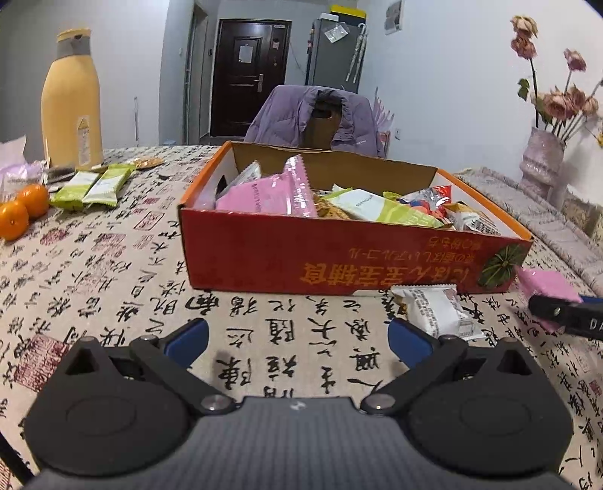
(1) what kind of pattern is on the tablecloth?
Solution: it's covered in black chinese-style characters with some red seal-like blocks on a cream background.
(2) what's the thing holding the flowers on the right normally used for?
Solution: it's a vase, normally used for holding and displaying flowers.
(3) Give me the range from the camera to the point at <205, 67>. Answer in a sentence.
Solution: I'd estimate 341.3cm.
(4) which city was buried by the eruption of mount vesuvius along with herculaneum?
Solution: pompeii
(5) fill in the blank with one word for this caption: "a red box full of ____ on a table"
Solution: snacks
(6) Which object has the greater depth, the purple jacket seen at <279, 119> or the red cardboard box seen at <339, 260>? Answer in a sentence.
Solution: The purple jacket, it's more distant.
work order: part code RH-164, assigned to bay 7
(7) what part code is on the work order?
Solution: the part code is RH-164.
